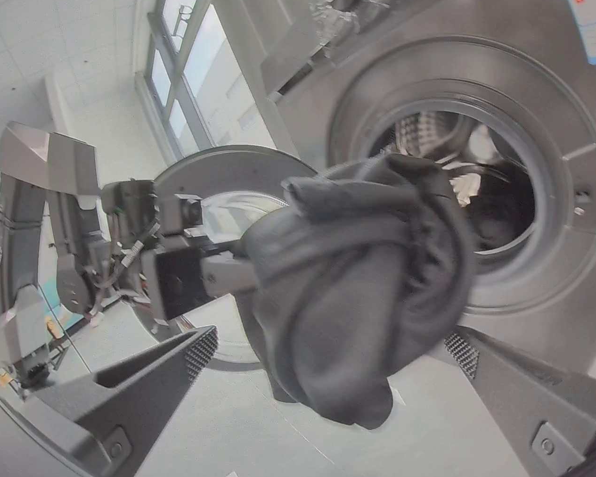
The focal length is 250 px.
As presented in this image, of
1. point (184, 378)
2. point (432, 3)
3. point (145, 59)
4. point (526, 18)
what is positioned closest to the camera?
point (184, 378)

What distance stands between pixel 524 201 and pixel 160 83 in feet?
13.026

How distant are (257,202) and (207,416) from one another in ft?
2.627

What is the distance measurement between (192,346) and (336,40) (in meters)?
0.382

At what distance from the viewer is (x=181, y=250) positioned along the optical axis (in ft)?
0.567

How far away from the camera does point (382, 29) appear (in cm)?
22.3

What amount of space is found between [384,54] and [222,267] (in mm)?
309

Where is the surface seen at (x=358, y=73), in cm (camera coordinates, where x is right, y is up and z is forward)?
(8.2, 23.4, 29.3)

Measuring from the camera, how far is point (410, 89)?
0.256 m

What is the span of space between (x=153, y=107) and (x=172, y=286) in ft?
13.549

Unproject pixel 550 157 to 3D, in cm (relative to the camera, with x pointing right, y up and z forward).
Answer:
(26.8, 7.8, 16.9)

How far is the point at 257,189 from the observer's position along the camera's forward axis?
0.419 metres

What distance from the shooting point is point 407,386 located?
0.549m

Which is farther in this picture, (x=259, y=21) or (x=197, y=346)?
(x=259, y=21)

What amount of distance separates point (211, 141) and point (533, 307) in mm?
2784

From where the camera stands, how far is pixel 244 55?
0.988 m

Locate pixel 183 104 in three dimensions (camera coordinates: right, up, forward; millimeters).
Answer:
(-1261, 1376, 2281)

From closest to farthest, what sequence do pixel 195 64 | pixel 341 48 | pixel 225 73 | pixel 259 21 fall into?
pixel 341 48 → pixel 259 21 → pixel 225 73 → pixel 195 64

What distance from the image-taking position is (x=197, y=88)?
6.965ft

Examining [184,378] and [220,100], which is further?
[220,100]

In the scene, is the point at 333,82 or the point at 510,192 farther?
the point at 510,192

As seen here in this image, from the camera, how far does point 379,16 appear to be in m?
0.211

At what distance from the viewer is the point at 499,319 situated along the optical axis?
1.087 feet
